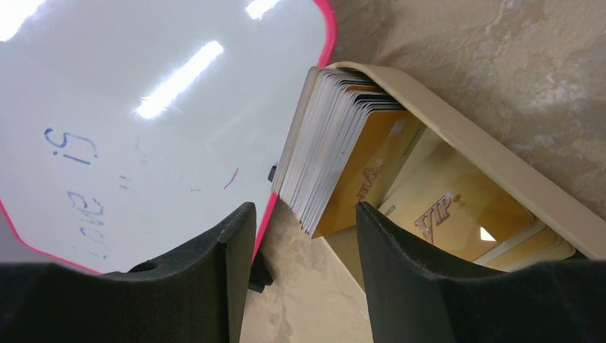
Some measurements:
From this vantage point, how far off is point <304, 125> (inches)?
6.5 inches
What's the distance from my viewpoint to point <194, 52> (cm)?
19.3 centimetres
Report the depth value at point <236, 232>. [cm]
10.7 centimetres
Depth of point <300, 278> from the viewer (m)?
0.299 metres
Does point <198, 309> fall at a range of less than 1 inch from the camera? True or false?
false
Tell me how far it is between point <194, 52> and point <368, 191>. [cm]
13.8 centimetres
